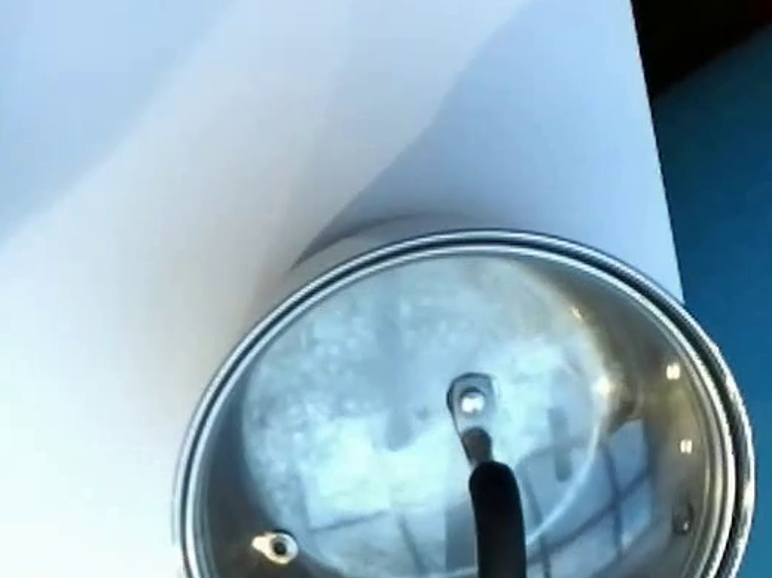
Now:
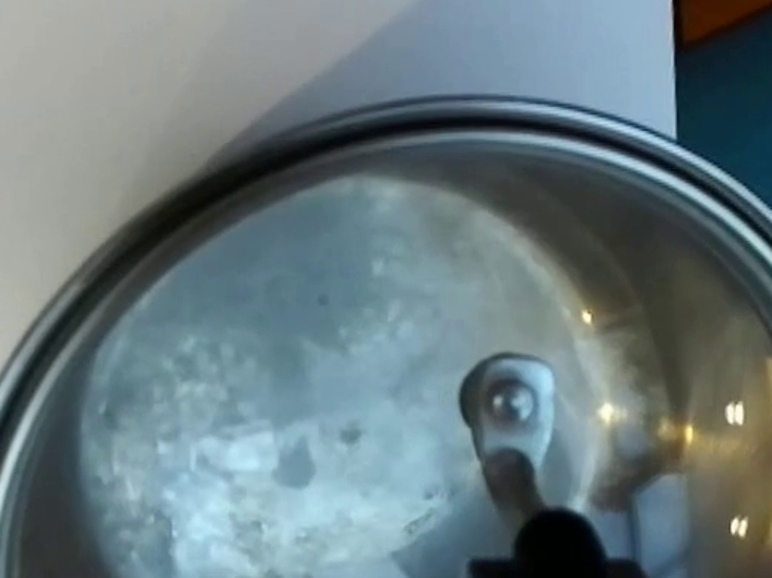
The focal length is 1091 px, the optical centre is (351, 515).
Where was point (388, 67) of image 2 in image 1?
[422, 170]
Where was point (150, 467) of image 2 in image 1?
[290, 449]
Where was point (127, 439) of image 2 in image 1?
[274, 432]
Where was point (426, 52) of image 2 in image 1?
[447, 156]
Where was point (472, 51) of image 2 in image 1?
[478, 151]
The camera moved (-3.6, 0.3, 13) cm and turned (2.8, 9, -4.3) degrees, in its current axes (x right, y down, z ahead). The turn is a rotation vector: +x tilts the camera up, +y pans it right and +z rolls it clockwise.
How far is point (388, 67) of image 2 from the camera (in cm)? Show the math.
In image 1: (422, 170)
Lens distortion: small
Without the rotation = (422, 170) rotated by (-2.8, -9, 4.3) degrees = (274, 228)
Shift in y = 228 - 67 = 161 px
Pixels from centre = 228 - 515 = -287 px
Depth = (focal length * move down - pixels from centre * move ahead) / shift = (1091 * 0.3 - (-287) * 13) / 161 = (327.3 - (-3731)) / 161 = 4058.3 / 161 = 25.2 cm
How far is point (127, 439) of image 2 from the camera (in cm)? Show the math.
In image 1: (274, 432)
Lens distortion: small
Without the rotation = (274, 432) rotated by (-2.8, -9, 4.3) degrees = (104, 472)
Shift in y = 472 - 439 = 33 px
Pixels from centre = 472 - 515 = -43 px
Depth = (focal length * move down - pixels from centre * move ahead) / shift = (1091 * 0.3 - (-43) * 13) / 33 = (327.3 - (-559)) / 33 = 886.3 / 33 = 26.9 cm
